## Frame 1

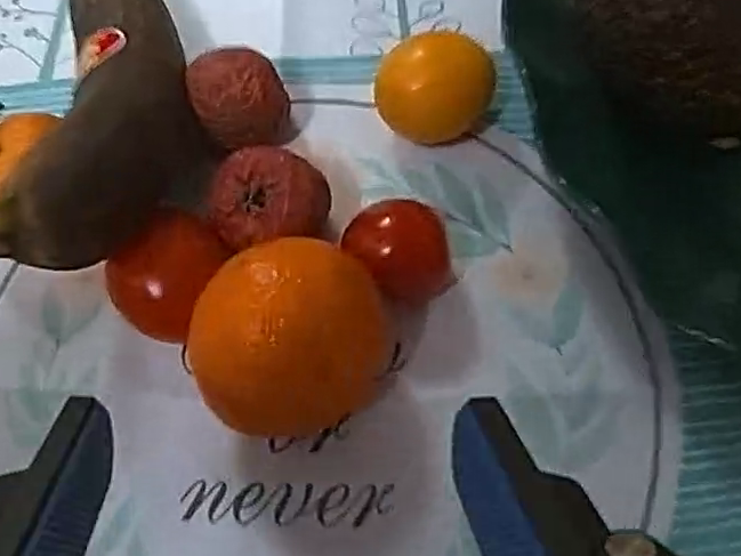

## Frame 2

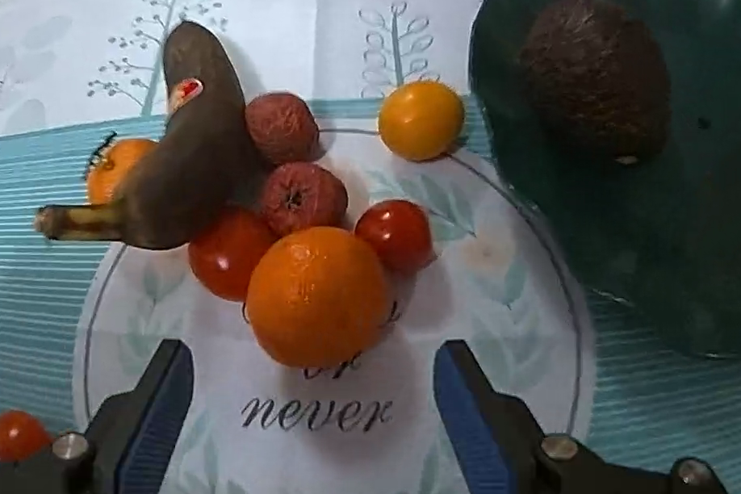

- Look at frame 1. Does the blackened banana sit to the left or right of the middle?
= left
